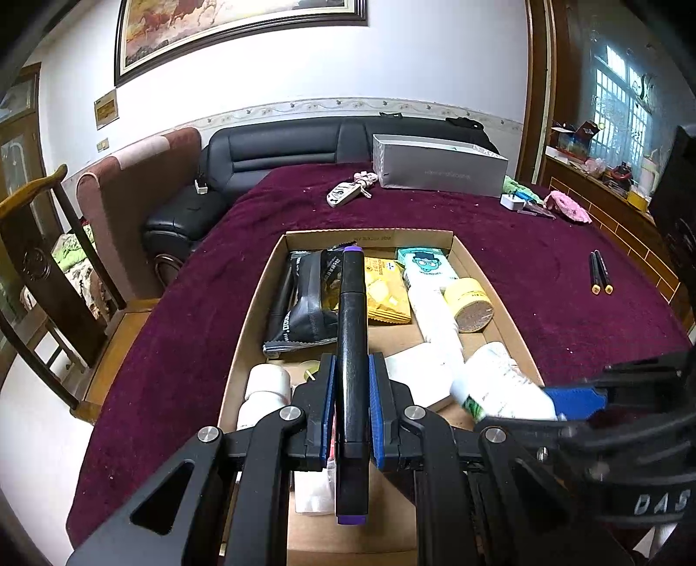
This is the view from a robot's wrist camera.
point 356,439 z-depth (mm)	90
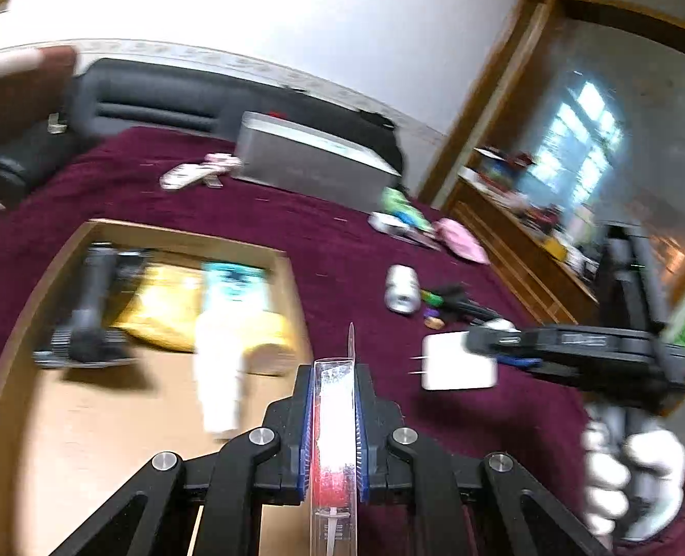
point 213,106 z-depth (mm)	1198
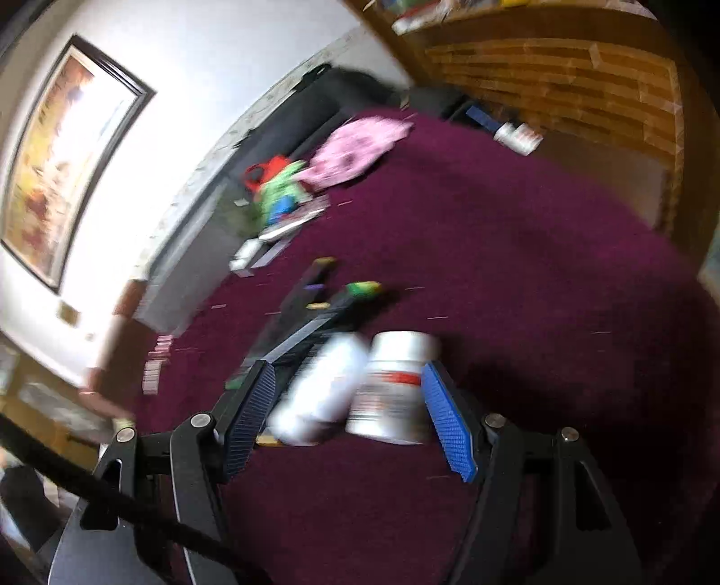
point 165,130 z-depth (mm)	1133
